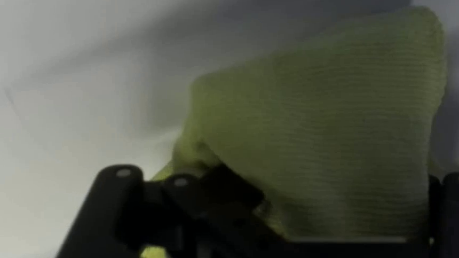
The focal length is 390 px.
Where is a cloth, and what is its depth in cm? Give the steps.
Location: (309, 116)
Edge pixels: (185, 122), (430, 122)
Size in pixels = 430 − 185 = 245 px
Real size ≈ 8.5 cm
Depth = focal length × real size ÷ size in pixels = 390 × 8.5 ÷ 245 = 13.5 cm
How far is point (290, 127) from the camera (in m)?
0.130
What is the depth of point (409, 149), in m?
0.120
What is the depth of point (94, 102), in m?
0.162
